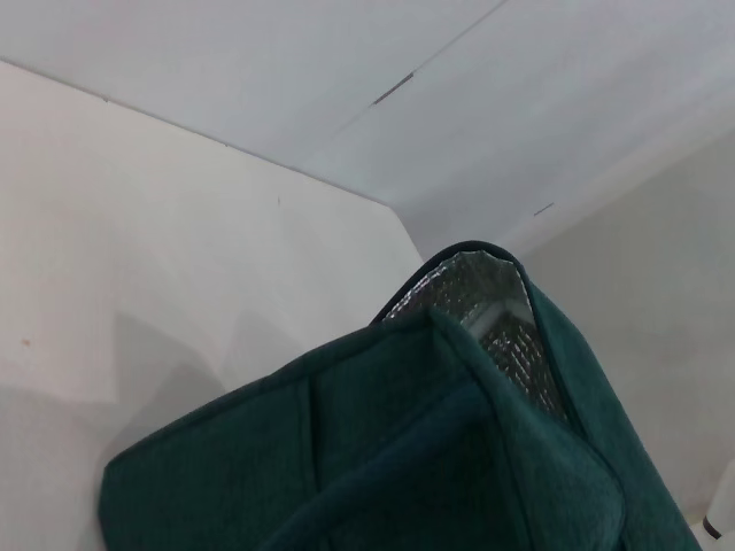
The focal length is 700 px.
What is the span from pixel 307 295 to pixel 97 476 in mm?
291

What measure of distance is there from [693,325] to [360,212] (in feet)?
3.070

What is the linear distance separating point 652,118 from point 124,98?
2.675ft

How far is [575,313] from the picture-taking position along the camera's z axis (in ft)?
4.956

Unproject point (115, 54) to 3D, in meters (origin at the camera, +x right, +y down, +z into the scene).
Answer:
(-0.151, -0.139, 0.436)

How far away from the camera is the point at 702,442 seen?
144.5cm

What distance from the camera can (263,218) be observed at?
0.581m

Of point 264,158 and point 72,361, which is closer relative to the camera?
point 72,361

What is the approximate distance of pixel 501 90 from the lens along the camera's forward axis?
71.3cm

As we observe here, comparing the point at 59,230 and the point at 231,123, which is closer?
the point at 59,230

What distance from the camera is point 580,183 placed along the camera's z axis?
119.6cm

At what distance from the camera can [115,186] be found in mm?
429

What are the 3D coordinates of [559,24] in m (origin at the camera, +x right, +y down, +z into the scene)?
(0.180, -0.231, 0.639)

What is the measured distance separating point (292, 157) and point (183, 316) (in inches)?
11.36

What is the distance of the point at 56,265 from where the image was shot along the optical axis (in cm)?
34.8

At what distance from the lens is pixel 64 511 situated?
0.908 ft

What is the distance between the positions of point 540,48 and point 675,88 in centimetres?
38.4

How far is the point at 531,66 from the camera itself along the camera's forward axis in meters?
0.690

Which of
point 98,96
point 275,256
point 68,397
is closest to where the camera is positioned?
point 68,397

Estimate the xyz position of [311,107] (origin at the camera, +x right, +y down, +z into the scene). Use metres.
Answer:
(-0.041, -0.145, 0.592)

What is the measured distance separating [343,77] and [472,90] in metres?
0.172

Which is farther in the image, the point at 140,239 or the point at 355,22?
the point at 355,22

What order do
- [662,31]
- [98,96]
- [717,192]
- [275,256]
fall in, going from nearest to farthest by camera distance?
[98,96], [275,256], [662,31], [717,192]
